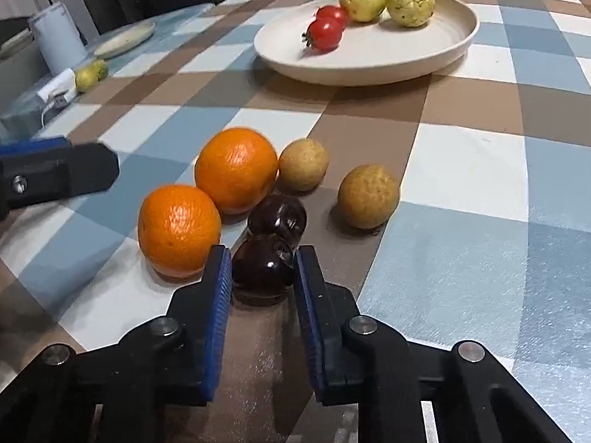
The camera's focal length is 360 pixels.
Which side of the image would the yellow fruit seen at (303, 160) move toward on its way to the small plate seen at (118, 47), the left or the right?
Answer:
left
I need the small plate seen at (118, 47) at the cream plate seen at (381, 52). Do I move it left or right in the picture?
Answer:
right
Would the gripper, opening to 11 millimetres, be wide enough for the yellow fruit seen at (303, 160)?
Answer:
no
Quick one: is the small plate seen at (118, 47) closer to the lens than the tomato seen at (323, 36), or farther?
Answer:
farther
